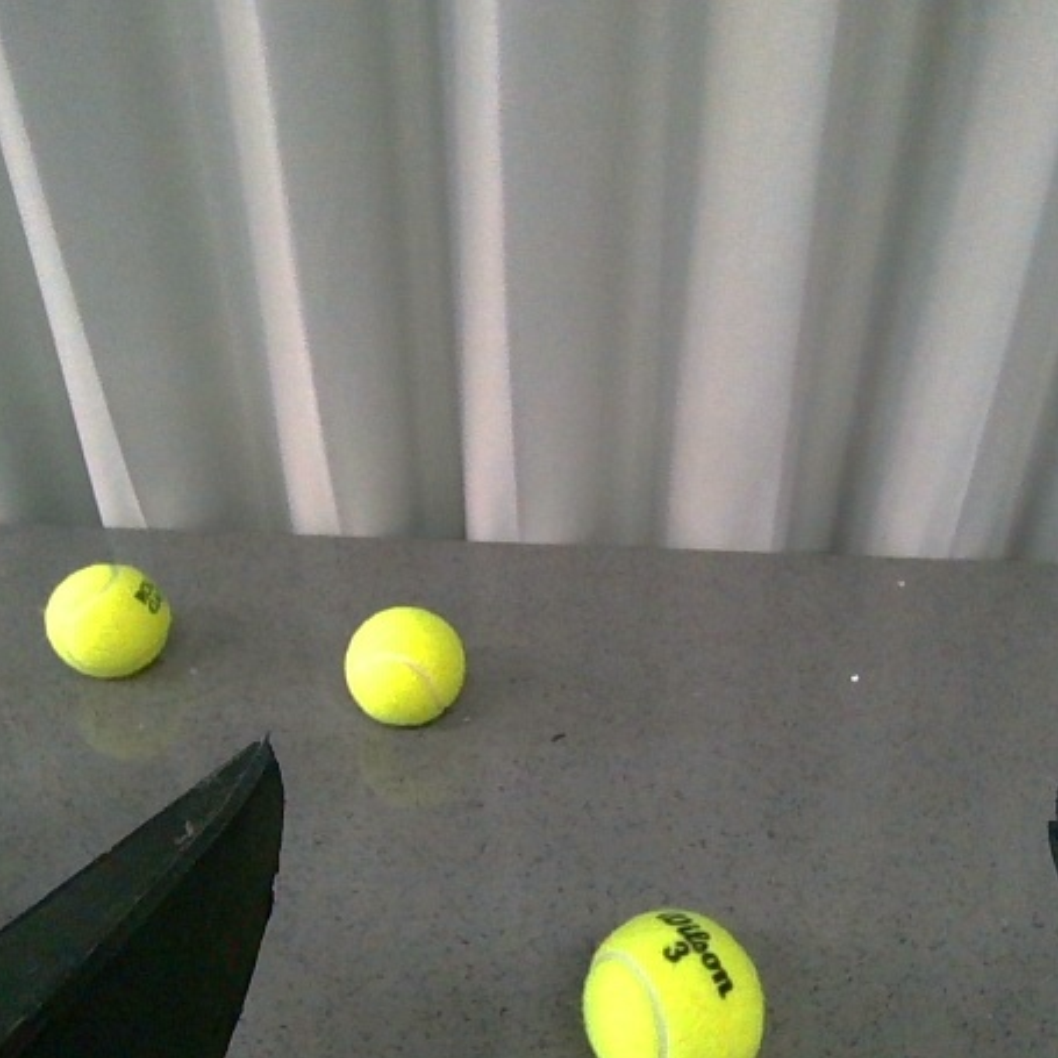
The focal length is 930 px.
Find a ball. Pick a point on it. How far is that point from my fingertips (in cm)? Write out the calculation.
Where the fingertips would meet: pixel (650, 774), depth ≈ 10.0 cm
Ball: pixel (673, 998), depth ≈ 32.3 cm
Ahead = object depth − fingertip depth = 32.3 − 10.0 = 22.3 cm
Right of the fingertips ≈ 2.6 cm
Down from the fingertips ≈ 12.9 cm
Total distance = √(ahead² + right² + down²) = √(22.3² + 2.6² + 12.9²) = 25.9 cm
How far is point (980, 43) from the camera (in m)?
0.555
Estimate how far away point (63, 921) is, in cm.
7.1
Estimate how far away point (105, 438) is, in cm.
69.6
